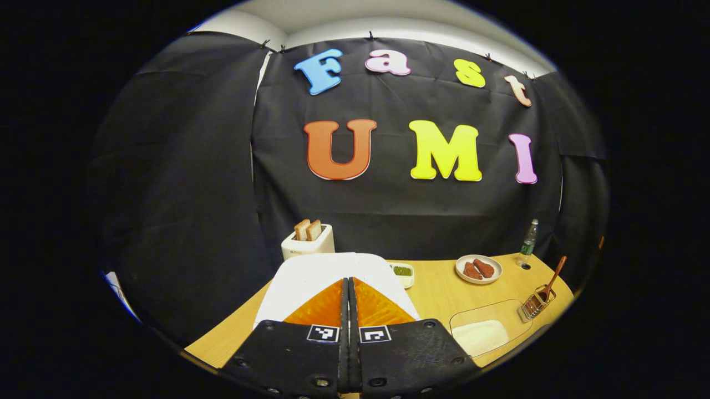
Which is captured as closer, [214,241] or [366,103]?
[214,241]

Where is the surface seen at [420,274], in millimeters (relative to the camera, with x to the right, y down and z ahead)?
(224, 277, 525)

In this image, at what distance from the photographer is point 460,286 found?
1.369ft

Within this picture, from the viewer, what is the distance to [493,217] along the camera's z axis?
617mm

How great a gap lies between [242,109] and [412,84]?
77.0 centimetres

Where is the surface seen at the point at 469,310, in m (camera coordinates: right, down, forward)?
(0.299, 0.316, 0.301)

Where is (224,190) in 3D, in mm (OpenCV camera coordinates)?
(-512, -56, 567)

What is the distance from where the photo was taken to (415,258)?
712mm

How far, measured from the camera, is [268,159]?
690mm

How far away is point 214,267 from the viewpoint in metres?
0.507

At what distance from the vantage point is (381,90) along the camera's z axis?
61.8cm

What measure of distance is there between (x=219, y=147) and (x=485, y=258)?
3.759 feet

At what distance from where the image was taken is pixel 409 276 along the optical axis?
503 mm

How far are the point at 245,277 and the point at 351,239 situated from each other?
0.546 m

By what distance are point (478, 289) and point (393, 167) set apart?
1.924ft

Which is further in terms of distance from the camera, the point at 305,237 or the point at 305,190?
the point at 305,190

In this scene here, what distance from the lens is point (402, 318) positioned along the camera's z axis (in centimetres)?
8.0

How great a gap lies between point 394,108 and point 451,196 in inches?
18.77

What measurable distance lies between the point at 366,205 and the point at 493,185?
0.577 metres

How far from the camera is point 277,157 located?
27.22 inches

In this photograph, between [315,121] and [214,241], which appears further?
[315,121]
